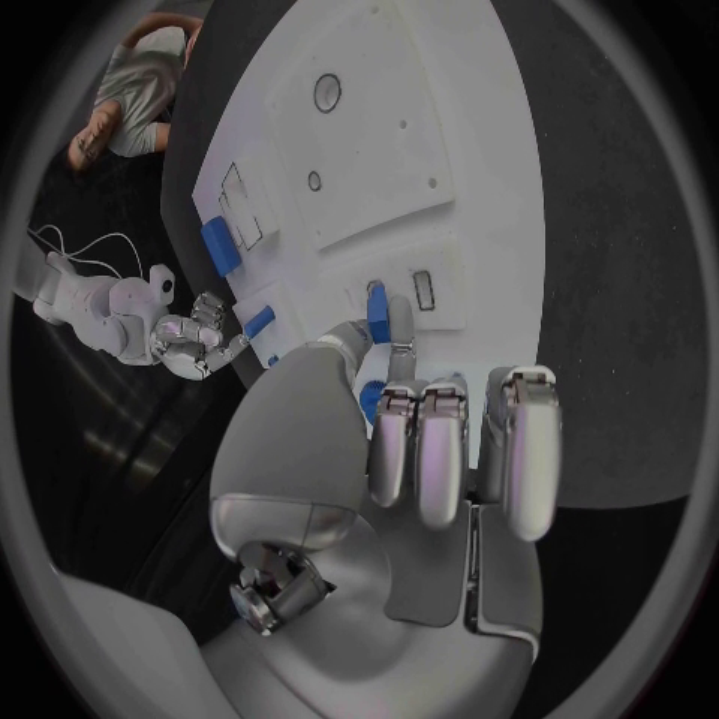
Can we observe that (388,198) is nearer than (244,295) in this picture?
Yes

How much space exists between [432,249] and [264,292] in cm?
17.7

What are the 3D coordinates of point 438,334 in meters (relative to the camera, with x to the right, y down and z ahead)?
(0.054, -0.013, 0.134)

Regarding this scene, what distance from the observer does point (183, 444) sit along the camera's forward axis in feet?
2.271

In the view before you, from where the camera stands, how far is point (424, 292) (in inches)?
4.55

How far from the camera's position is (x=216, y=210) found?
18.4 centimetres

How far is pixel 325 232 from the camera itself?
0.423ft

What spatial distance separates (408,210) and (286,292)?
0.472 feet

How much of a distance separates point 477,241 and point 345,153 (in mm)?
83

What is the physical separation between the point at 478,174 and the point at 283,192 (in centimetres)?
13.8

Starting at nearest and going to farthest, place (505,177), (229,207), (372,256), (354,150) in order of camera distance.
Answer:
(505,177)
(354,150)
(372,256)
(229,207)

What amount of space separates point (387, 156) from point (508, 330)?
4.17 inches

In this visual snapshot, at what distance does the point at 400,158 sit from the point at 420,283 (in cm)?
5.8

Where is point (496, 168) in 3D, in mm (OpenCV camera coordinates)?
(65, -72, 67)

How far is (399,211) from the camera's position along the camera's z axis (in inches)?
3.84

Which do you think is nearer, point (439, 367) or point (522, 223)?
point (522, 223)

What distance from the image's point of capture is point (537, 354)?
0.098 m

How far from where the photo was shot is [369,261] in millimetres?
125

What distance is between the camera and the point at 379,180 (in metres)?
0.093

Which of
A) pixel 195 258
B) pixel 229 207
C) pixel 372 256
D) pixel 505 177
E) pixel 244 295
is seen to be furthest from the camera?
pixel 195 258

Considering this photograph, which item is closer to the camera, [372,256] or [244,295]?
[372,256]

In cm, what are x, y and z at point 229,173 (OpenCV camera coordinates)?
(-11.2, -12.8, 12.5)

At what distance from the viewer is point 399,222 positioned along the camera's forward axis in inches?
4.24
